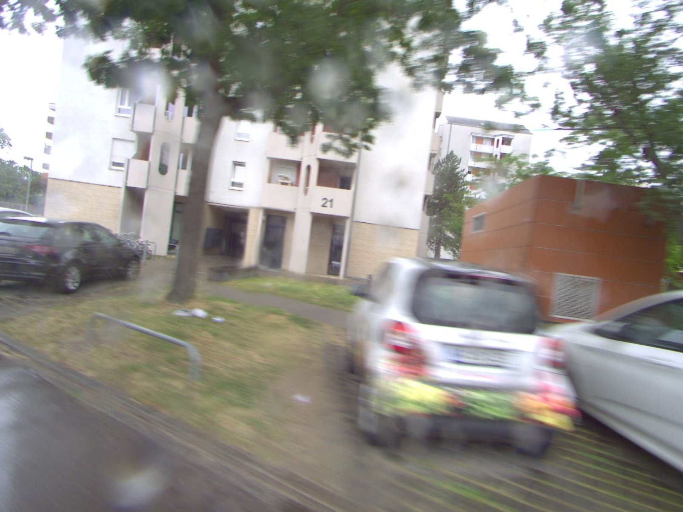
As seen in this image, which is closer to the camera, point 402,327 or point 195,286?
point 402,327

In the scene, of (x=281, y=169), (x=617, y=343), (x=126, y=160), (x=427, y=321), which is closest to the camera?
(x=427, y=321)

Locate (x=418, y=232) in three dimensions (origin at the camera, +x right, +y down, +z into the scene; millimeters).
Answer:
(4291, -1235, 23145)

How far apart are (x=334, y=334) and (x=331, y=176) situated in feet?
55.3

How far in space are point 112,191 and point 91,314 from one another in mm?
18289

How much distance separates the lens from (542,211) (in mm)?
9979

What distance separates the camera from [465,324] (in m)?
3.22

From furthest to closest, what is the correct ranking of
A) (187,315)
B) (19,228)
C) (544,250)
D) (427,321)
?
1. (544,250)
2. (19,228)
3. (187,315)
4. (427,321)

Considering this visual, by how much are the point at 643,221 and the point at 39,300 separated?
13.0 meters

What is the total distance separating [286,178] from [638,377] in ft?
68.5

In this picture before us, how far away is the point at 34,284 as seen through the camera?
339 inches

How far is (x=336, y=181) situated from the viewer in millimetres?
23381

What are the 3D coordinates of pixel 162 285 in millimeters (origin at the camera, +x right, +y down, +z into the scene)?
(-4542, 719, 10882)

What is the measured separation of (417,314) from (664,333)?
7.42 feet

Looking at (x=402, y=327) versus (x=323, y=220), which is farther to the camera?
(x=323, y=220)

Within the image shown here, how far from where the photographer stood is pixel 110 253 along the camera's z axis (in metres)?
9.87

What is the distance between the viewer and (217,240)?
967 inches

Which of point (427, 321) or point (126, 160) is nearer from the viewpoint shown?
point (427, 321)

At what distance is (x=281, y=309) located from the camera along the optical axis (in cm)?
931

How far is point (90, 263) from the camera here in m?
9.04

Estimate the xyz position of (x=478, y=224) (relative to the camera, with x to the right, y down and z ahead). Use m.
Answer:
(5.12, -1.12, 15.58)

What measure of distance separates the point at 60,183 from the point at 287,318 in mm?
20099

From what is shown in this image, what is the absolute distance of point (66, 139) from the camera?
22.3 meters
